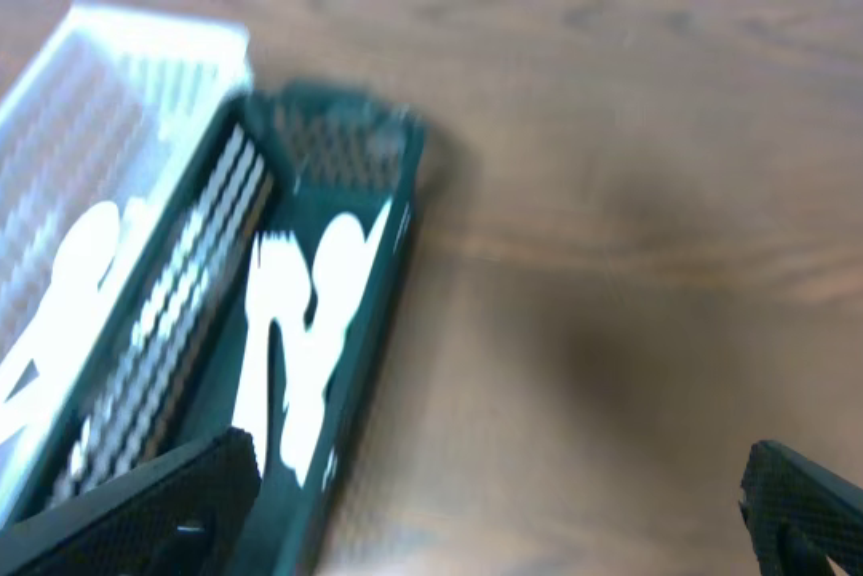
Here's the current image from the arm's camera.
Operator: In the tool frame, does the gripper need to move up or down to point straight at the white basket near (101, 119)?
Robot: up
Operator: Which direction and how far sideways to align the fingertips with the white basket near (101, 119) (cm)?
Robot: left 27.9
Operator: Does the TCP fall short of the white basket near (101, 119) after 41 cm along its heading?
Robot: no
